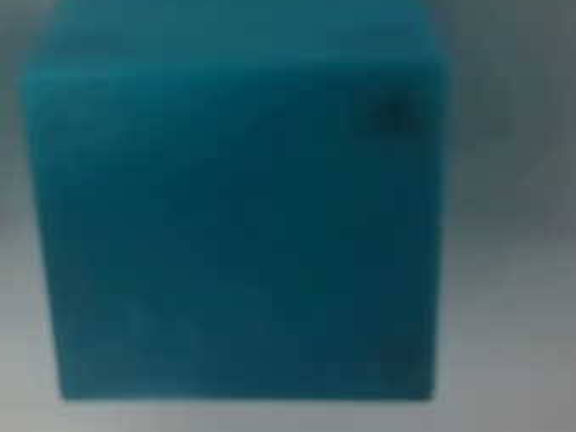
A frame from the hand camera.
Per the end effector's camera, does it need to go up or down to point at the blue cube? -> up
